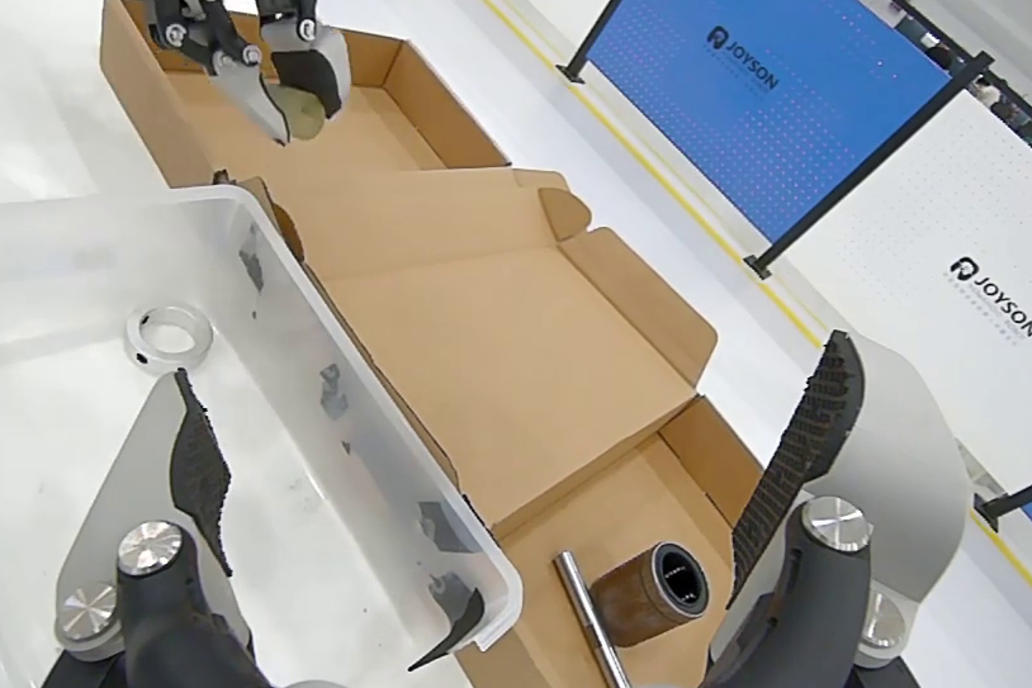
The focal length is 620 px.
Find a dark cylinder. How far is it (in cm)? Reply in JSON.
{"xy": [657, 591], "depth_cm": 38.4}
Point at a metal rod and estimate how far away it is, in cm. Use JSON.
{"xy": [567, 568], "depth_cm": 43.2}
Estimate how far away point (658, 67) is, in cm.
285.4
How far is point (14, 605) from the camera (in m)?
0.28
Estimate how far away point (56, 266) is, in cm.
33.7
